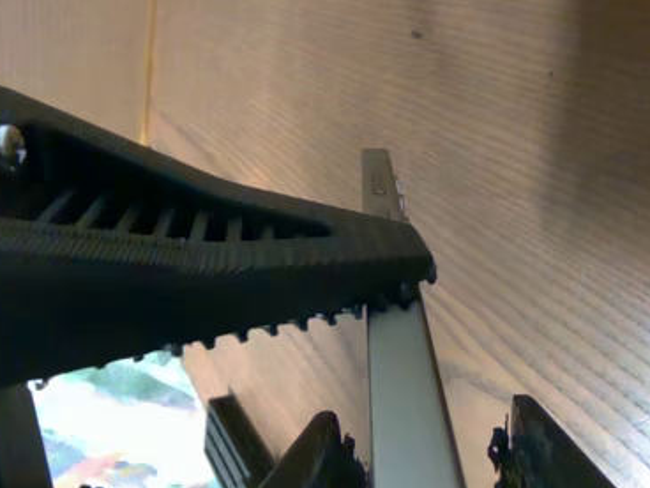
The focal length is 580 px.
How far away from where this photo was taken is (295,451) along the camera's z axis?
0.08 m

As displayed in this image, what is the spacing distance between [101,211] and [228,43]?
44.9 centimetres

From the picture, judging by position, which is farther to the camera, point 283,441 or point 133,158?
point 283,441

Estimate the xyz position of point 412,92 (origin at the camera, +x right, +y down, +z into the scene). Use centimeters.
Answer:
(4.5, -7.7, 28.9)

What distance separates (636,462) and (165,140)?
2.078ft

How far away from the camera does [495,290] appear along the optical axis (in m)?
0.24

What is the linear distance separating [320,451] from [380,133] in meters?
0.25

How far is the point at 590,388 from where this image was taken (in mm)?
199

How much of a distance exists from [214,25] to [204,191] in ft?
1.62

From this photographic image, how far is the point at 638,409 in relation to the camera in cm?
18.3

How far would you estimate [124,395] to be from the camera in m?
0.94

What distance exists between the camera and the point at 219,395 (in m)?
0.59

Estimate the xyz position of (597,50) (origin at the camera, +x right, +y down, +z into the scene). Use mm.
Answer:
(97, -69, 192)

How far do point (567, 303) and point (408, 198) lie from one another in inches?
4.28

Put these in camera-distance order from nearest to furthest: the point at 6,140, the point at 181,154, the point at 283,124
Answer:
the point at 6,140 < the point at 283,124 < the point at 181,154

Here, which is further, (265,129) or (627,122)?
(265,129)

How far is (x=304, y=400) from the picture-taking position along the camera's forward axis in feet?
1.36

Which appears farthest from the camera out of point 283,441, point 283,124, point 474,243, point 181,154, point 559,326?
point 181,154

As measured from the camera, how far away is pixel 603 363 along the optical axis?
0.19 metres

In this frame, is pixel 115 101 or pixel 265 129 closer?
pixel 265 129

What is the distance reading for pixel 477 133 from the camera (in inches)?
9.74

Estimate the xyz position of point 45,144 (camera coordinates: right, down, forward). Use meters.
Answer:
(-0.044, -0.016, 0.099)

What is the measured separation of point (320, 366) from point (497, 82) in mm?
230
